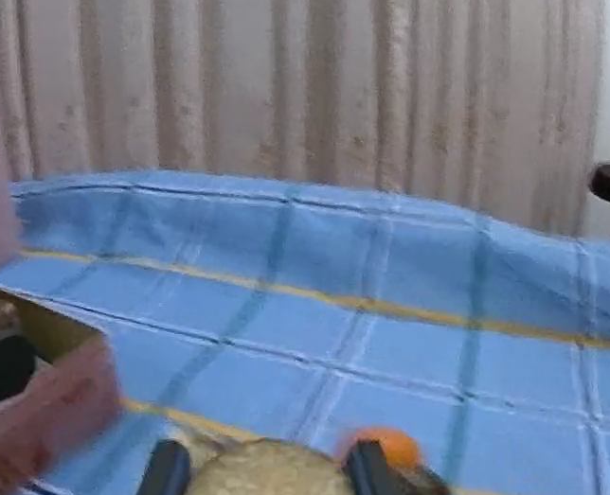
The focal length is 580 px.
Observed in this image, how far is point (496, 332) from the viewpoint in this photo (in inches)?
14.82

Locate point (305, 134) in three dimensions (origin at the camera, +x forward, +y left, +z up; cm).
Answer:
(150.6, -0.3, 29.6)

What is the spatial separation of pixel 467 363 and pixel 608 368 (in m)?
0.099

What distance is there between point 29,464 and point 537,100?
2202 millimetres

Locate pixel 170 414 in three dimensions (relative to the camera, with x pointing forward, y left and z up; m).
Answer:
(0.294, 0.072, -0.088)

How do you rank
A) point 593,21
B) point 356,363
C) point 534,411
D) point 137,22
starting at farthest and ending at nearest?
point 593,21 → point 137,22 → point 356,363 → point 534,411

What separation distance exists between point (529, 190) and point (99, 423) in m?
2.206

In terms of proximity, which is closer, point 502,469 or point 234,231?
point 502,469

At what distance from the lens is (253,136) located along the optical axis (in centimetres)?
139.8

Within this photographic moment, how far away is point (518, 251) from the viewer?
39.5 centimetres

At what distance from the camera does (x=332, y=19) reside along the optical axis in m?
1.430

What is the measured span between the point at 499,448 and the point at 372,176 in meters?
1.325

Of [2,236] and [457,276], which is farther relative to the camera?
[2,236]

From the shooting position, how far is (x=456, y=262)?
1.334 feet

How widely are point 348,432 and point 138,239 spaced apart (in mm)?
288

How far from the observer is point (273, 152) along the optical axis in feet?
4.750

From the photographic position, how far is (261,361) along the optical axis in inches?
13.66

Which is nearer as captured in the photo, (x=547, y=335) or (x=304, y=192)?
(x=547, y=335)

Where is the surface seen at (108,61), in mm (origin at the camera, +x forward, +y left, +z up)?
(1122, 401, 397)

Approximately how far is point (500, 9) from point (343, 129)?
879 millimetres

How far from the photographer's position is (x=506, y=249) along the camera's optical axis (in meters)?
0.398

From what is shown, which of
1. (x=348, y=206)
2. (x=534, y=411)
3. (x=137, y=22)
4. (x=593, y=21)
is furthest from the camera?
(x=593, y=21)

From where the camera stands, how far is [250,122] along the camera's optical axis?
1.385m
